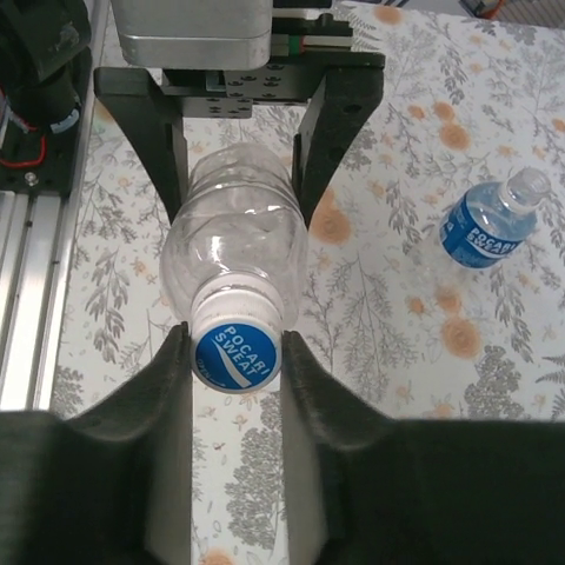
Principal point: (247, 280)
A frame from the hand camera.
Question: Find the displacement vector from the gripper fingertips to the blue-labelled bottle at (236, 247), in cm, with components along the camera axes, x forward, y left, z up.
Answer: (2.4, 0.2, 3.1)

